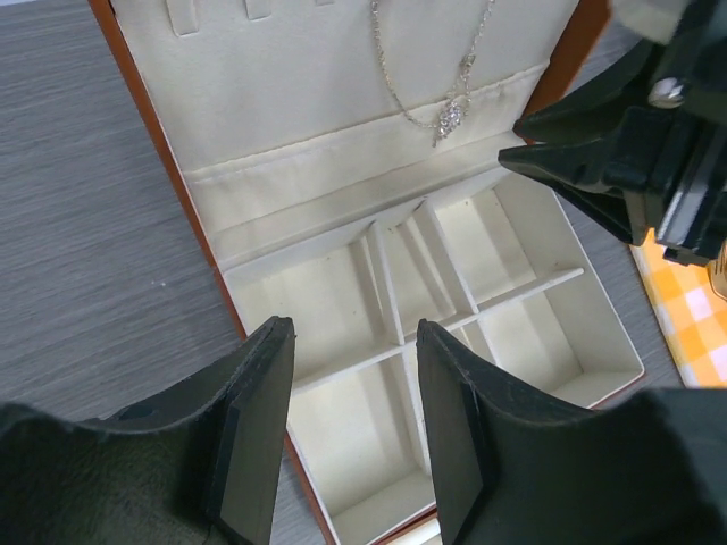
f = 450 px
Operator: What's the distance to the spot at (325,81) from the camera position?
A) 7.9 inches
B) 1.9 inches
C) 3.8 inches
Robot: A
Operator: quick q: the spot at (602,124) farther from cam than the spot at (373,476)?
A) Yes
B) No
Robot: B
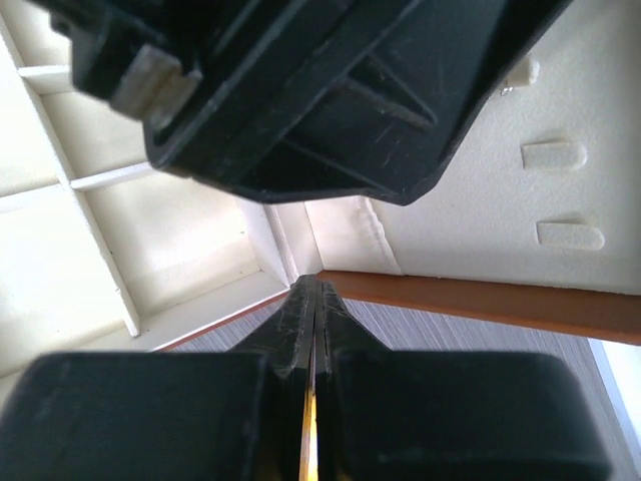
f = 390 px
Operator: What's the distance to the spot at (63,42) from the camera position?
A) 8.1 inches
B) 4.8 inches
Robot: A
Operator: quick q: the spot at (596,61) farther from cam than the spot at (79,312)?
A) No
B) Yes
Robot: A
